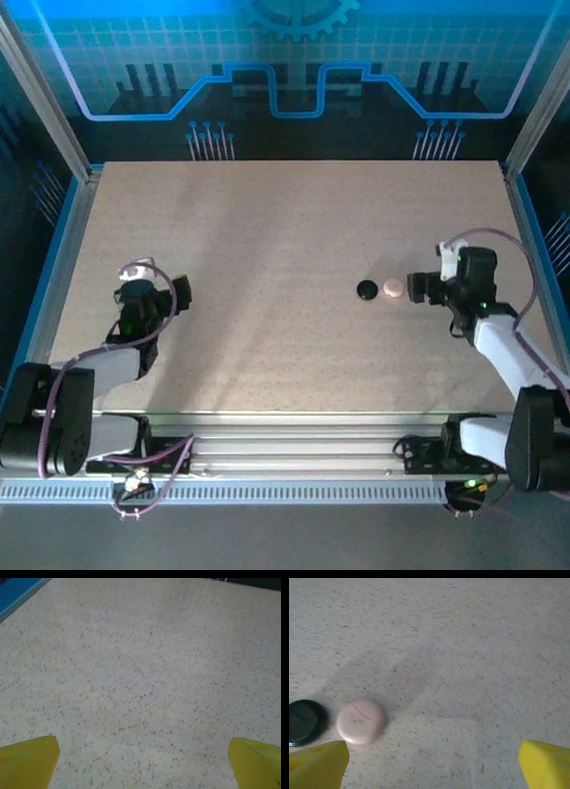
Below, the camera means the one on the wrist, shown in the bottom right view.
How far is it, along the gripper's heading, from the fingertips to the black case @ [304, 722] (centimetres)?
Roughly 7.3 centimetres ahead of the tips.

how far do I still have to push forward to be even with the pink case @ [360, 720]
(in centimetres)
About 7.2 centimetres.

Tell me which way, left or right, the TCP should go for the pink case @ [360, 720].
It's left for the pink case @ [360, 720].

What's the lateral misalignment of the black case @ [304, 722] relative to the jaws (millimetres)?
Looks like 133 millimetres to the left.

